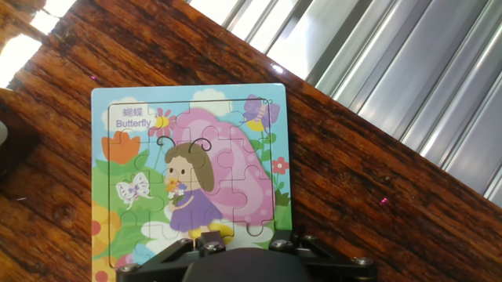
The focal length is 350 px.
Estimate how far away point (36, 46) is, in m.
0.279
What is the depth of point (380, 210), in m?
0.273
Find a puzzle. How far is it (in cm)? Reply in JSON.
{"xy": [190, 151], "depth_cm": 26.9}
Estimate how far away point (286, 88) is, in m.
0.280
